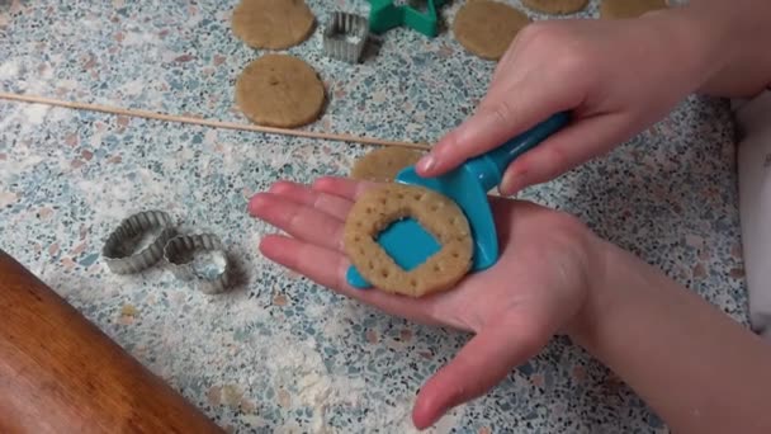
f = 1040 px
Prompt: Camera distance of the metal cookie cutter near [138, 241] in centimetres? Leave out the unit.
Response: 56.6

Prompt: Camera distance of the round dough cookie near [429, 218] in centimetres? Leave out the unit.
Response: 49.9

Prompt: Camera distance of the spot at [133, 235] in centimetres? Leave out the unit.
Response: 56.6

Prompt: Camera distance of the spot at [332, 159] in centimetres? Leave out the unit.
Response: 60.1

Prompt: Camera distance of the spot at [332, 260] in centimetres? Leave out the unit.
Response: 49.3

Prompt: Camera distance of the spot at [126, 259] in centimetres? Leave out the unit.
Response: 53.9

